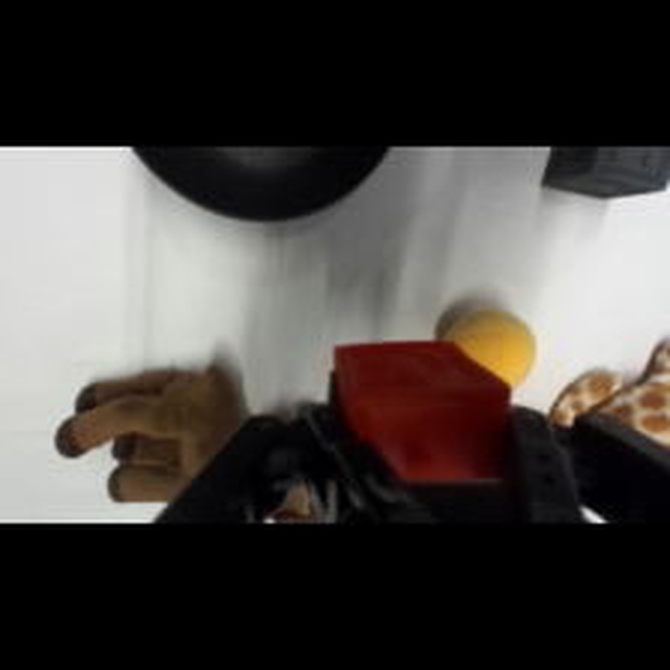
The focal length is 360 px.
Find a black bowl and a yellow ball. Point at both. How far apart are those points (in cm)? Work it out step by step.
Black bowl: at (237, 183), depth ≈ 25.8 cm
Yellow ball: at (501, 342), depth ≈ 26.1 cm
Offset in the image plane ≈ 22.1 cm
Depth offset = 26.1 − 25.8 = 0.3 cm
Total distance = √(offset in the image plane² + depth offset²) = √(22.1² + 0.3²) = 22.1 cm
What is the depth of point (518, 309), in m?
0.31
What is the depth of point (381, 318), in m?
0.31
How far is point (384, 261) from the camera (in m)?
0.29
